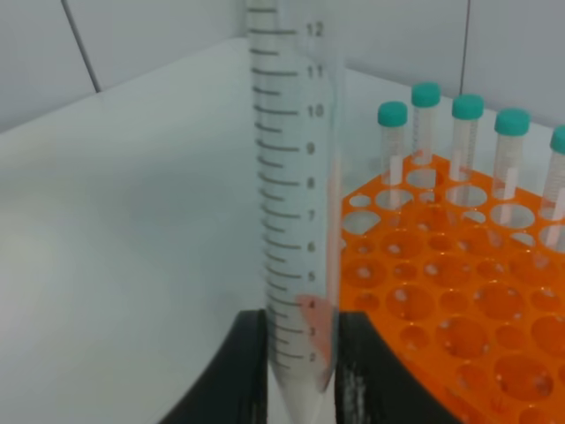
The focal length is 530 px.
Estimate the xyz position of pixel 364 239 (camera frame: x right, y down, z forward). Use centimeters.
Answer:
(5.8, 1.7, 36.6)

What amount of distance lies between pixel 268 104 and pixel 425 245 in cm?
28.4

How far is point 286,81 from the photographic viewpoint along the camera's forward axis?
0.091 m

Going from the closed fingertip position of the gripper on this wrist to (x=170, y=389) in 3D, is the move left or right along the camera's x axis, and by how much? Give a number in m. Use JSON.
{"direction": "left", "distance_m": 0.077}

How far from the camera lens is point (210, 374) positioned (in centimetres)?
9.0

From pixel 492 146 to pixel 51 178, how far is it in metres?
0.459

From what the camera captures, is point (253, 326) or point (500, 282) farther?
point (500, 282)

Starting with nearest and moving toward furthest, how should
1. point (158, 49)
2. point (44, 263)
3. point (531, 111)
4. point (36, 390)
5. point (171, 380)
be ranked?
point (36, 390), point (171, 380), point (44, 263), point (531, 111), point (158, 49)

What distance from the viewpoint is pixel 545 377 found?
94mm

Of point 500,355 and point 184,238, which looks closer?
point 500,355

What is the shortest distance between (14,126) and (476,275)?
2.016 feet

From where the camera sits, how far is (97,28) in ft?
2.338

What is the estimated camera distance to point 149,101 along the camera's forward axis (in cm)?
70.4

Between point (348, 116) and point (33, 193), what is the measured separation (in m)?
0.353

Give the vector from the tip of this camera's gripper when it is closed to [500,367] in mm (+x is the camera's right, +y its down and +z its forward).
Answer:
(41, 0, -10)

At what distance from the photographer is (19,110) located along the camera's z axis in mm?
696

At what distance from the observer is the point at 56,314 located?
0.421m

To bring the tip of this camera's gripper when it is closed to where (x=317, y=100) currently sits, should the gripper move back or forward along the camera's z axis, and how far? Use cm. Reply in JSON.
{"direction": "back", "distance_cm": 2.7}

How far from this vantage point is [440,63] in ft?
2.001

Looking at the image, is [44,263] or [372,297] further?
[44,263]

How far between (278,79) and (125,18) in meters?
0.717

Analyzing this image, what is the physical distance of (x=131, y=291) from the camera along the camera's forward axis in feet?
1.414

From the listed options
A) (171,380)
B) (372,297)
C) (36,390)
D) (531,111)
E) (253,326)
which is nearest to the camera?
(36,390)

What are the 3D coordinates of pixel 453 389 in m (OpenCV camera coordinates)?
(0.089, 0.090, 0.278)

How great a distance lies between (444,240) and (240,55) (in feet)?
1.732

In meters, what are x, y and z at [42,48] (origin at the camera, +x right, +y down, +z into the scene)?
(-0.301, -0.212, 0.680)

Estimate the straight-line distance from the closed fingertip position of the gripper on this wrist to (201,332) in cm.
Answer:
28.2
